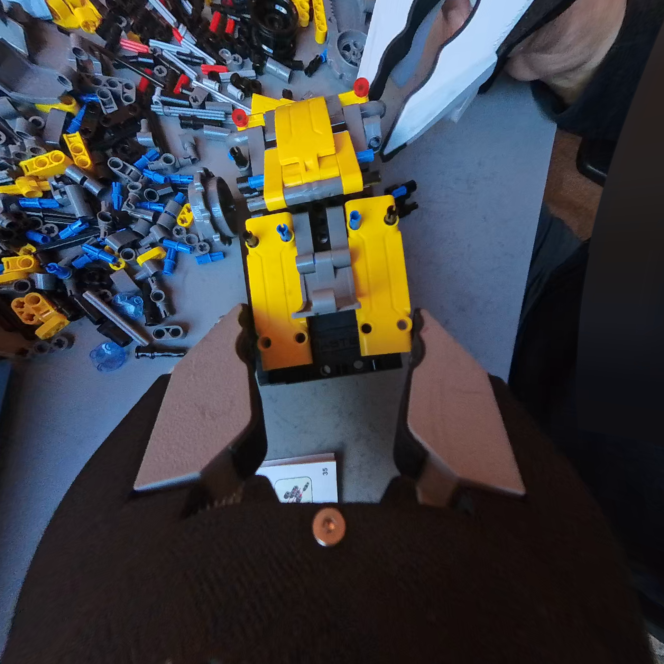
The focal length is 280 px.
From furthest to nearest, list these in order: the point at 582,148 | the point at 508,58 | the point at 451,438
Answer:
the point at 582,148, the point at 508,58, the point at 451,438

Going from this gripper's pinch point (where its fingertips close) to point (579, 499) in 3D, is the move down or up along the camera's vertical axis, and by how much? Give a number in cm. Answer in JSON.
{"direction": "down", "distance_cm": 4.9}

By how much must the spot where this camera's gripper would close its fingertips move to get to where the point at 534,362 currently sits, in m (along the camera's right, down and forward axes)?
(0.206, 0.046, 0.131)

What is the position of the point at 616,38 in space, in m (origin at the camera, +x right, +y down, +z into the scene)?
(0.192, -0.198, 0.188)

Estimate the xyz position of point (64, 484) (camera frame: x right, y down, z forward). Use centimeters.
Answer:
(-13.5, 7.7, 14.1)

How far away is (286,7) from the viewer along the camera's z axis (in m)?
0.181

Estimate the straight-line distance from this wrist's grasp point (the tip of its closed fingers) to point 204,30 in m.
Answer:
0.201

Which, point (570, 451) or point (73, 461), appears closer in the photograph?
point (73, 461)

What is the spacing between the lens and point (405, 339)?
12.3 centimetres

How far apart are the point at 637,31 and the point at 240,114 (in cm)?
26.9

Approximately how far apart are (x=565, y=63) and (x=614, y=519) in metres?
0.352

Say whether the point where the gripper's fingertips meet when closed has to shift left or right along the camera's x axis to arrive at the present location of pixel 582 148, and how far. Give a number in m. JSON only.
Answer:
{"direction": "right", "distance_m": 0.300}

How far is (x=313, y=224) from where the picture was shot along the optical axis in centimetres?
12.8

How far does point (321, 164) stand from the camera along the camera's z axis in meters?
0.117

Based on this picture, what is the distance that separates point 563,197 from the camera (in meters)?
1.151

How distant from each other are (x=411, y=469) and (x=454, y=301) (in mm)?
159

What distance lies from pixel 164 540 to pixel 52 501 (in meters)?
0.151

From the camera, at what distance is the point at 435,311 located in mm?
199

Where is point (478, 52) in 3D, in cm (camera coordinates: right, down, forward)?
(7.0, -13.4, 13.4)

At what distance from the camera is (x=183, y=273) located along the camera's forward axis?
16.6cm

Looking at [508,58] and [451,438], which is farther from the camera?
[508,58]

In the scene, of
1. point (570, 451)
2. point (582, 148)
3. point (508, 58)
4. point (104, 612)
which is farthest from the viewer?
point (582, 148)

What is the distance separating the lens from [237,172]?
0.179m

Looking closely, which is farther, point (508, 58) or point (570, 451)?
point (570, 451)

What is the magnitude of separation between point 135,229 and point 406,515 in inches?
7.28

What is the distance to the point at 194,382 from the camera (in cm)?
8.5

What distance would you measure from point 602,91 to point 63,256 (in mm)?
387
